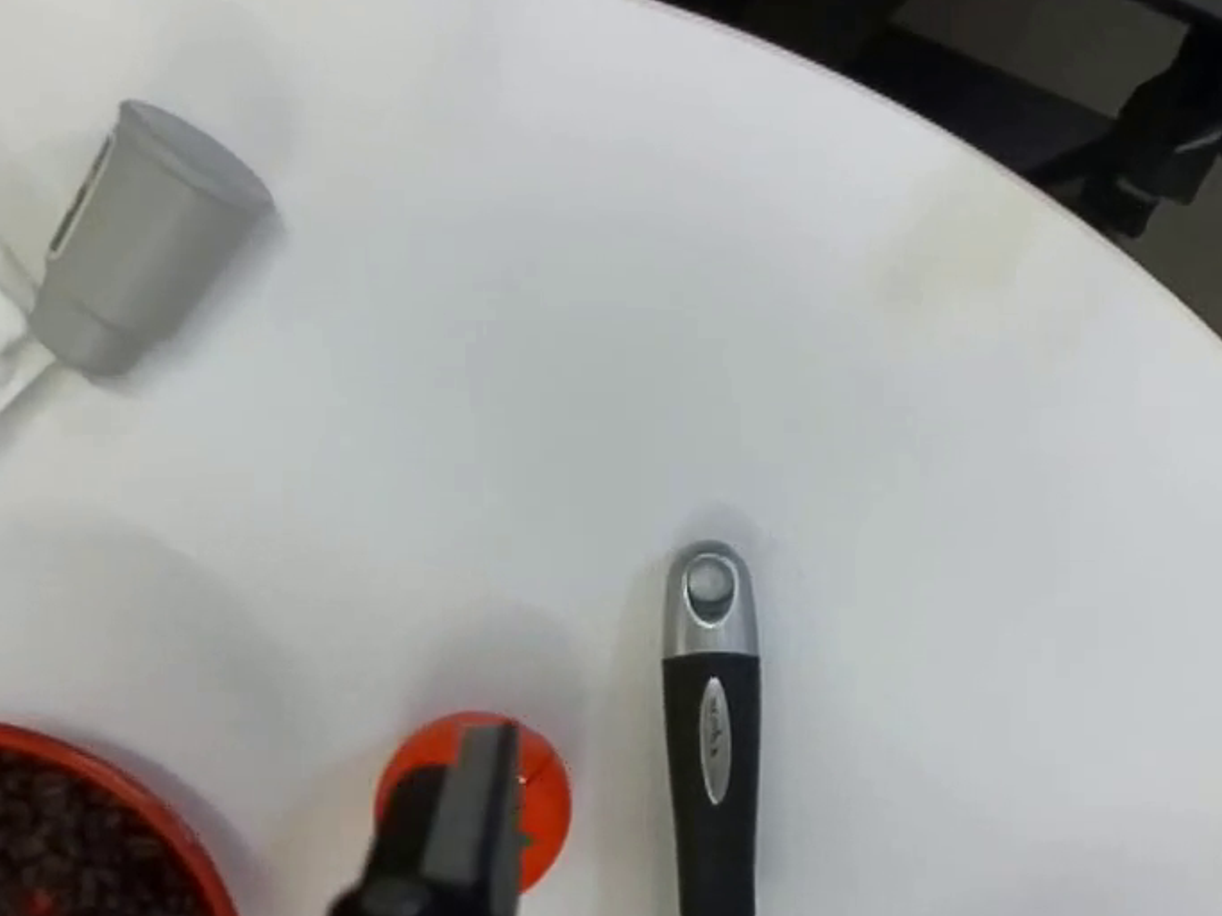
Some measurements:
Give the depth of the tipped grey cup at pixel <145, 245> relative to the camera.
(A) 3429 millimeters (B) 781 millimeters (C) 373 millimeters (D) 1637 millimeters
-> (C) 373 millimeters
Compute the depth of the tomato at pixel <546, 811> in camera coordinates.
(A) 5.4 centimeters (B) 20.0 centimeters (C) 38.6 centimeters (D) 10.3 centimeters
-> (C) 38.6 centimeters
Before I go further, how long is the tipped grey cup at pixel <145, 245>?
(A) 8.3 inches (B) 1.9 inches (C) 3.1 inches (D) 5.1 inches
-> (C) 3.1 inches
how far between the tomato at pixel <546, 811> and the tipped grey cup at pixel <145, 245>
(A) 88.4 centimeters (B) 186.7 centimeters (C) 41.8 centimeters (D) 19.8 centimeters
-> (D) 19.8 centimeters
